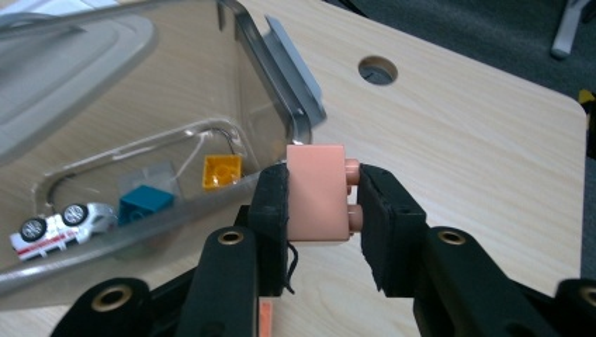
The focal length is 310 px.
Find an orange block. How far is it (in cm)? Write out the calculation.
Location: (221, 172)
Opposite edges: (203, 172), (241, 172)
Size in pixels = 241 - 203 = 38 px
Real size: about 3.4 cm
Distance from the camera = focal length * real size / size in pixels = 310 * 3.4 / 38 = 27.7 cm
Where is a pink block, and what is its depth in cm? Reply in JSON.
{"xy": [318, 193], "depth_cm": 10.3}
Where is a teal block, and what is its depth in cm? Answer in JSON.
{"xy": [145, 202], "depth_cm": 24.9}
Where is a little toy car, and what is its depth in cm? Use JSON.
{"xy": [59, 226], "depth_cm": 22.1}
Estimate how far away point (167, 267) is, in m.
0.254
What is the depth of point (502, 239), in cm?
28.7
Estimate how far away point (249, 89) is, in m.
0.242
